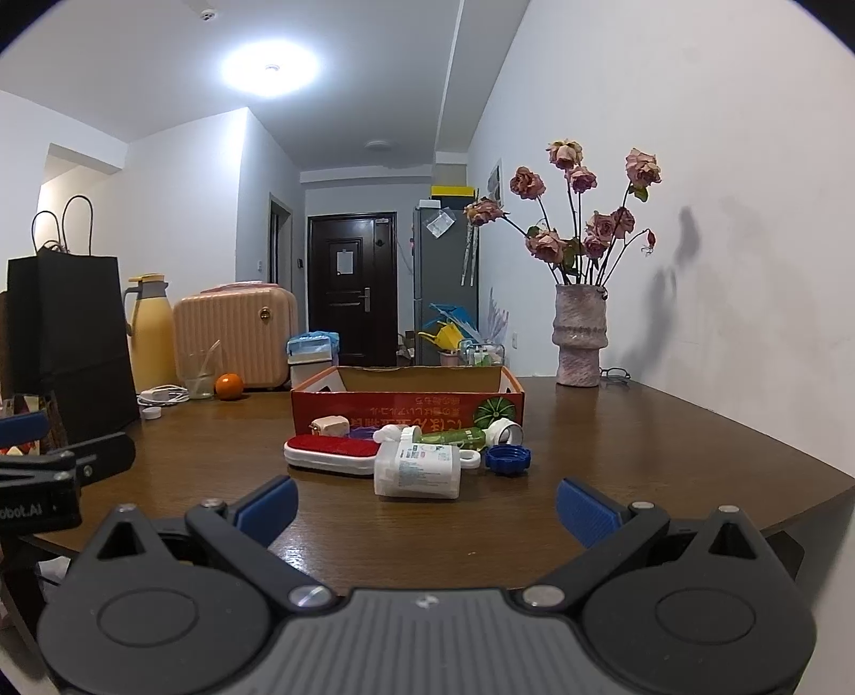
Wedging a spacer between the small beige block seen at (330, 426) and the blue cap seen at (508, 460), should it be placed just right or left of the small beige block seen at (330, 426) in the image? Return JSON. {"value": "right"}
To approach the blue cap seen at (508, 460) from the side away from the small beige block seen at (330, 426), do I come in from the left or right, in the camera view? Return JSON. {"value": "right"}
